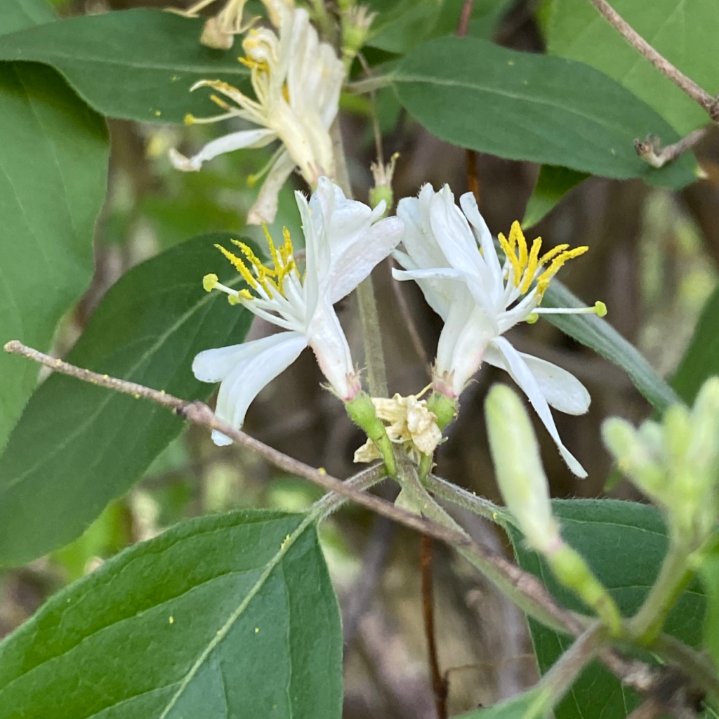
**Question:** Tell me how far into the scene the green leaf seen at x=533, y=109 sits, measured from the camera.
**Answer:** 14.6cm

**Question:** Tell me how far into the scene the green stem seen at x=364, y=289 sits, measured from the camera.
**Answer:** 14.2cm

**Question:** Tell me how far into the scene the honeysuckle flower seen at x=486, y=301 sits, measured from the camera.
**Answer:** 12.1cm

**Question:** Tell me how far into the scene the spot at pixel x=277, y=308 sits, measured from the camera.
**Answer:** 13.1cm

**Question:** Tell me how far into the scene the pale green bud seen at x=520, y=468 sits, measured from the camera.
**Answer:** 9.4cm

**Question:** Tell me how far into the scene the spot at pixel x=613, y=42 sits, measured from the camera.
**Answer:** 15.0cm

